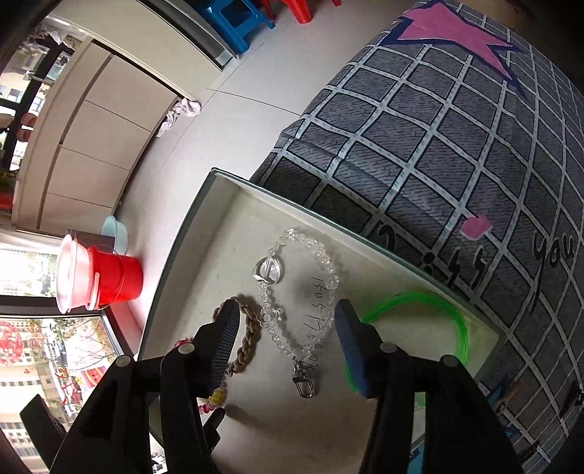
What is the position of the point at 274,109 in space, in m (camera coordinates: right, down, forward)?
(-0.051, -0.610, 0.842)

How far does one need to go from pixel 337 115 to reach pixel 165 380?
0.616 ft

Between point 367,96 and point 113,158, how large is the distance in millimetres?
1467

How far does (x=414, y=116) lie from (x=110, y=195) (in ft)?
5.296

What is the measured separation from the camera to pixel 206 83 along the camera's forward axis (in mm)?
1029

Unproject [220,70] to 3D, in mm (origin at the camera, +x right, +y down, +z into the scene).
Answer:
(-406, -1103, 1019)

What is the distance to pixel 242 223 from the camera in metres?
0.165

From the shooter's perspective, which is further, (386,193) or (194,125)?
(194,125)

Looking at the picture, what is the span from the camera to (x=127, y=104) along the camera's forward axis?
834 millimetres

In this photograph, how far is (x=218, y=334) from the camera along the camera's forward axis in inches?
3.29

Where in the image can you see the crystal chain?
(292, 292)

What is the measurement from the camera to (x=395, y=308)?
11.7 cm

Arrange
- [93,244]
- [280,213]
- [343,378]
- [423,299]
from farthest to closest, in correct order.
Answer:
[93,244]
[280,213]
[343,378]
[423,299]

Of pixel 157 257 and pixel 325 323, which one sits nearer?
pixel 325 323

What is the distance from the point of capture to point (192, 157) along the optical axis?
1.001 metres

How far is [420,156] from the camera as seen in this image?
0.120 metres

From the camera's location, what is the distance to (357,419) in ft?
0.378

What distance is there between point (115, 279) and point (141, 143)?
0.847m
